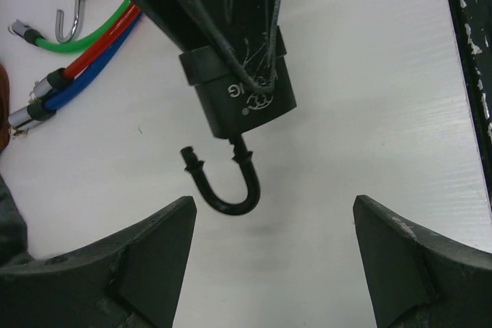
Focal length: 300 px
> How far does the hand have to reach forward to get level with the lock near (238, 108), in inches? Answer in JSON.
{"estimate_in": 1.6}
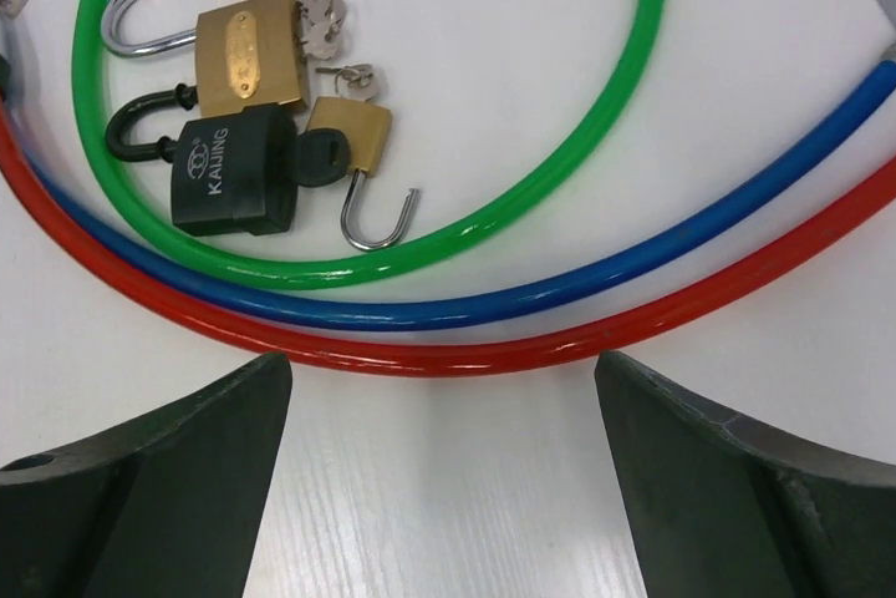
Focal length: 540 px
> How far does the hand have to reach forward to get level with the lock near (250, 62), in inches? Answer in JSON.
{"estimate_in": 6.6}
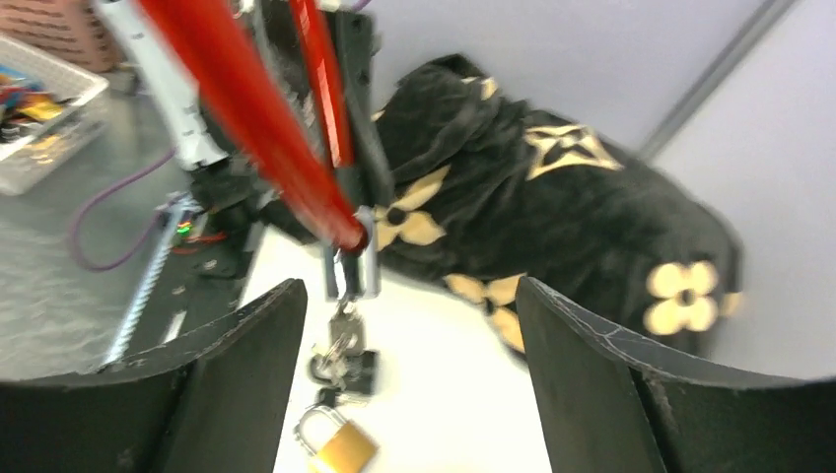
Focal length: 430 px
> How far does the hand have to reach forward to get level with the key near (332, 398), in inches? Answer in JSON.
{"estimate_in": 4.0}
